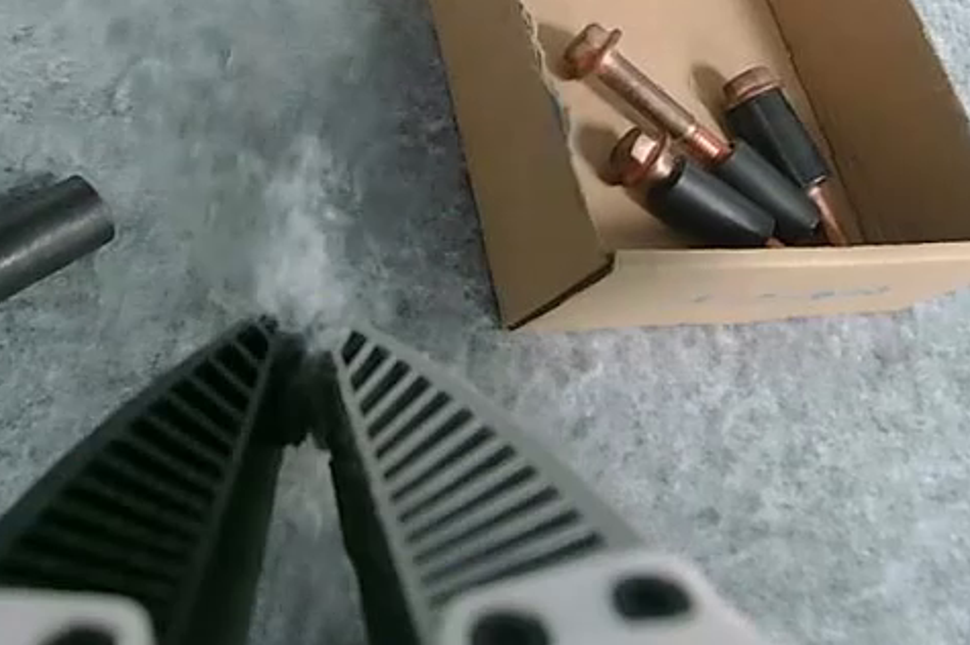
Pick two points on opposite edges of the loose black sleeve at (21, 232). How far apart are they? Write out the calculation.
True size ~ 1.7 cm
Endpoints: (8, 207), (46, 275)
Apparent size = sqrt((46 - 8)**2 + (275 - 207)**2) = 78 px
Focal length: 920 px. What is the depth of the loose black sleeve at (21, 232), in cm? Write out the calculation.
Distance = focal length * true size / apparent size = 920 * 1.7 / 78 = 20.1 cm
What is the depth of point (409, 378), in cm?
11.0
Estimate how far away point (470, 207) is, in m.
0.265
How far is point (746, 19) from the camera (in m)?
0.345
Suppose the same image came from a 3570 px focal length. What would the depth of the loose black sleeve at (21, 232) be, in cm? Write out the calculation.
Distance = focal length * true size / apparent size = 3570 * 1.7 / 78 = 77.8 cm
